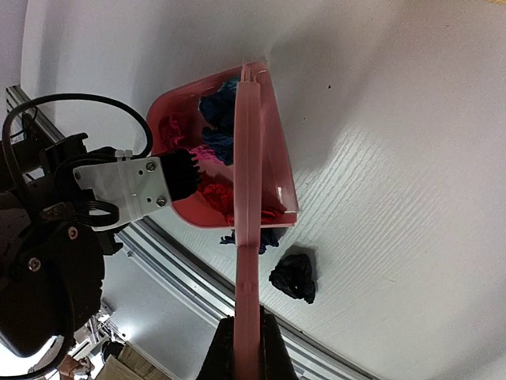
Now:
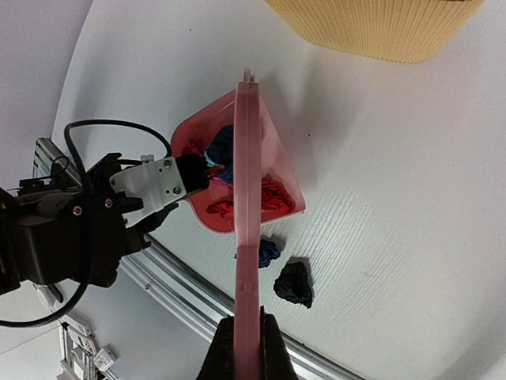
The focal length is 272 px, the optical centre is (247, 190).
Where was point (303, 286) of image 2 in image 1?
[305, 283]
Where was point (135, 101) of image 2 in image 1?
[94, 37]
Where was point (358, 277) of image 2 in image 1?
[374, 278]
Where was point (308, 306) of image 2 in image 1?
[310, 301]
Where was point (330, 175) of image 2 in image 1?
[354, 148]
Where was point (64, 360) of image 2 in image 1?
hidden
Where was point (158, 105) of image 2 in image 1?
[119, 40]
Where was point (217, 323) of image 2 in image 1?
[206, 300]
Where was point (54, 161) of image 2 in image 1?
[24, 110]
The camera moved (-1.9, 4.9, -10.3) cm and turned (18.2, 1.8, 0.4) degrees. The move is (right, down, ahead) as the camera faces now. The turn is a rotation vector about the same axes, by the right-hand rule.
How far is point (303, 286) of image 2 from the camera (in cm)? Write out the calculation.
Same point in image 1: (305, 283)
Lens distortion: too large to triangulate
Depth by eye ~ 32.2 cm
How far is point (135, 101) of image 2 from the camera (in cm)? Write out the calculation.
Same point in image 1: (94, 37)
Lens distortion: too large to triangulate
Depth by eye ~ 41.6 cm
